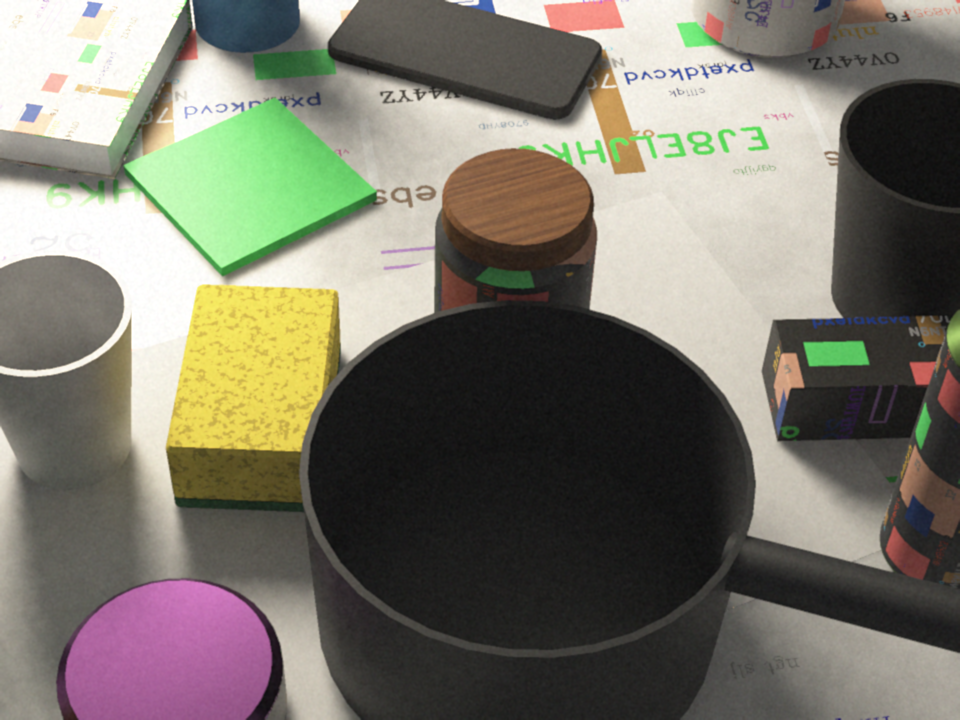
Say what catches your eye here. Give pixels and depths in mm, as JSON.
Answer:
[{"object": "pot", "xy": [549, 524], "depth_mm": 732}, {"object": "phone", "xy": [469, 53], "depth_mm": 944}]

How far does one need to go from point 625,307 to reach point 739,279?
61 mm

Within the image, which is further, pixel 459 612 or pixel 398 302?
pixel 398 302

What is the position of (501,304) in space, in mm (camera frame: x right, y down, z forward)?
(9, -23, 693)

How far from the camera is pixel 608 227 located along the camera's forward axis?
864mm

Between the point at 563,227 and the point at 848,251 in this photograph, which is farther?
the point at 848,251

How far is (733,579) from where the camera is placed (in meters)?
0.614

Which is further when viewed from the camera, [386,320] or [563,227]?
[386,320]

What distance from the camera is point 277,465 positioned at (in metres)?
0.713

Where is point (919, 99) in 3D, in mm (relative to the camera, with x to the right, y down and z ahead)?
(205, -122, 798)

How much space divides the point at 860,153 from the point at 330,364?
0.887 feet

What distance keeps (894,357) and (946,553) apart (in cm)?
10.4

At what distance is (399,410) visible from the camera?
71.2cm

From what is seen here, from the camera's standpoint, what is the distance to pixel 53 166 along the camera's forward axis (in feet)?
2.894

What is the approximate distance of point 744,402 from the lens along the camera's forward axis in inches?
31.00

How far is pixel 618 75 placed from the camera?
0.948m

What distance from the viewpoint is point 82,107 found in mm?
881

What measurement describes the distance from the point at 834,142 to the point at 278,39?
1.021 feet
